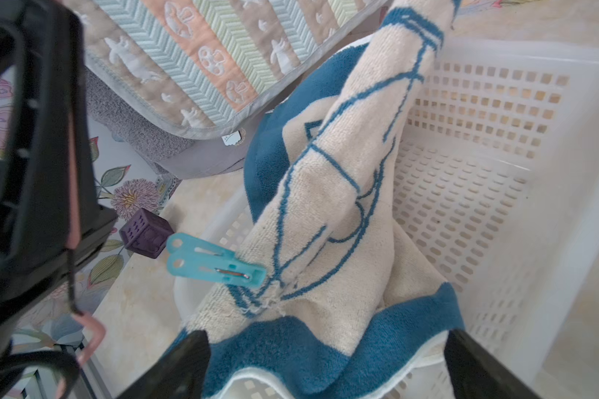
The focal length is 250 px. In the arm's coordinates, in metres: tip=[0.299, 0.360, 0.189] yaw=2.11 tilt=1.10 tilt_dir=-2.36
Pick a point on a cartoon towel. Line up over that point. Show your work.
Cartoon towel: at (352, 309)
Going straight down, the gripper lands at: (392, 365)
Error right in the picture ~ -0.027 m
Error up in the picture ~ 0.039 m
Picture right, in the arm's axes = (cos(yaw), sin(yaw)) = (cos(2.11), sin(2.11)) = (-0.513, 0.858)
Picture up, in the arm's axes = (-sin(yaw), cos(yaw)) = (-0.858, -0.513)
Move = error right * picture right + error up * picture up = -0.027 * (-0.513, 0.858) + 0.039 * (-0.858, -0.513) = (-0.020, -0.043) m
New position = tip + move = (0.299, 0.360) + (-0.020, -0.043) = (0.279, 0.317) m
Length of the move = sqrt((-0.020)**2 + (-0.043)**2) = 0.047 m
Already lined up (within 0.02 m)? 0.047 >= 0.02, so no
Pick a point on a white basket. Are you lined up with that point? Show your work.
White basket: at (529, 131)
Going straight down, the gripper lands at: (392, 365)
Error right in the picture ~ 0.153 m
Error up in the picture ~ 0.179 m
Picture right, in the arm's axes = (cos(yaw), sin(yaw)) = (cos(2.11), sin(2.11)) = (-0.513, 0.858)
Picture up, in the arm's axes = (-sin(yaw), cos(yaw)) = (-0.858, -0.513)
Move = error right * picture right + error up * picture up = 0.153 * (-0.513, 0.858) + 0.179 * (-0.858, -0.513) = (-0.232, 0.039) m
New position = tip + move = (0.299, 0.360) + (-0.232, 0.039) = (0.067, 0.399) m
Length of the move = sqrt((-0.232)**2 + 0.039**2) = 0.235 m
Lined up (within 0.02 m)? 0.235 >= 0.02, so no
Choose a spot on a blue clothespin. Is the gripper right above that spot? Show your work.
Blue clothespin: at (200, 260)
Going straight down, the gripper lands at: (392, 365)
Error right in the picture ~ -0.073 m
Error up in the picture ~ 0.043 m
Picture right, in the arm's axes = (cos(yaw), sin(yaw)) = (cos(2.11), sin(2.11)) = (-0.513, 0.858)
Picture up, in the arm's axes = (-sin(yaw), cos(yaw)) = (-0.858, -0.513)
Move = error right * picture right + error up * picture up = -0.073 * (-0.513, 0.858) + 0.043 * (-0.858, -0.513) = (0.001, -0.085) m
New position = tip + move = (0.299, 0.360) + (0.001, -0.085) = (0.300, 0.275) m
Length of the move = sqrt(0.001**2 + (-0.085)**2) = 0.085 m
Lined up (within 0.02 m)? 0.085 >= 0.02, so no
